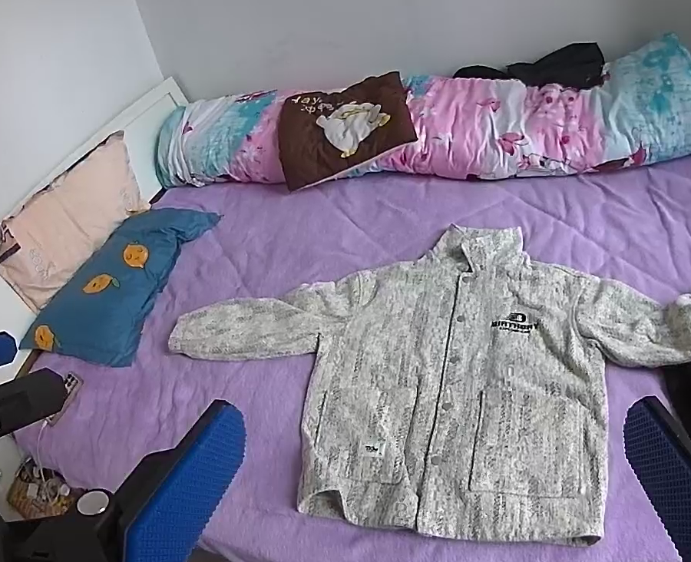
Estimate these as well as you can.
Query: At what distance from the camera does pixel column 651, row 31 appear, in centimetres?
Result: 114.9cm
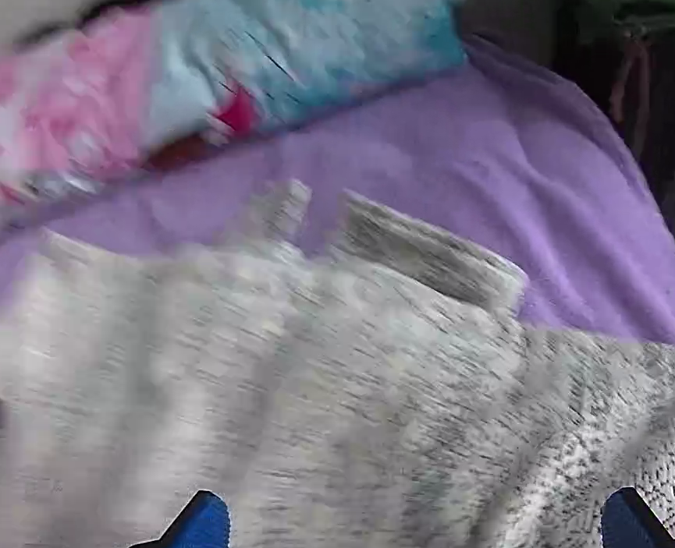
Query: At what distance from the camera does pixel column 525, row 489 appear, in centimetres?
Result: 16.2cm
